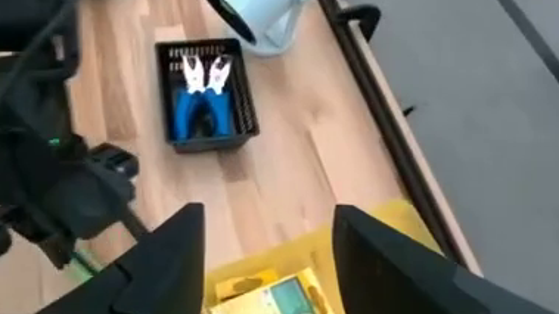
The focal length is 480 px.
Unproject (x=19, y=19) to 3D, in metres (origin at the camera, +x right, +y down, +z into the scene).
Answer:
(-0.183, -0.097, 0.315)

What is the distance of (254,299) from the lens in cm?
49.1

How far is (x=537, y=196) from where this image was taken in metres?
1.744

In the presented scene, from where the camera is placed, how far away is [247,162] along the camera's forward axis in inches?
23.87

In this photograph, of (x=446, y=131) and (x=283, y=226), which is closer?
(x=283, y=226)

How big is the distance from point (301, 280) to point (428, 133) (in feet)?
4.579

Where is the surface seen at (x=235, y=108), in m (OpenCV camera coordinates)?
(-0.059, -0.063, 0.617)

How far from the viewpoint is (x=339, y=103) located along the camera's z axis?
26.94 inches

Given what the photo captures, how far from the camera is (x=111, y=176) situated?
380 mm

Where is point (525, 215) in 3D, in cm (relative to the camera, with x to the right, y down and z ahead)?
(81.2, 19.5, 169.6)

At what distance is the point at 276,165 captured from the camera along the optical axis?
61.4cm

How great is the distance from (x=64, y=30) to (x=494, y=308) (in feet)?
1.123

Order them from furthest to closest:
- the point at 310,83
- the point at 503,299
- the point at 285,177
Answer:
1. the point at 310,83
2. the point at 285,177
3. the point at 503,299

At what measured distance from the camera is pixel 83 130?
0.583 meters

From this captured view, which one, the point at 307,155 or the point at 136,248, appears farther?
the point at 307,155

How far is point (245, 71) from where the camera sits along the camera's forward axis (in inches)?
24.24

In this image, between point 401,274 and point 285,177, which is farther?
point 285,177

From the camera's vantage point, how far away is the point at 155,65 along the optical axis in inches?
25.78

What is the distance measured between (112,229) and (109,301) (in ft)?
1.633

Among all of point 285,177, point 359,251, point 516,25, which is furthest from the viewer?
point 516,25

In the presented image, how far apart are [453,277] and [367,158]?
1.908 feet

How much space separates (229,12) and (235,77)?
0.085 m

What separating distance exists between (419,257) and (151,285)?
43 millimetres
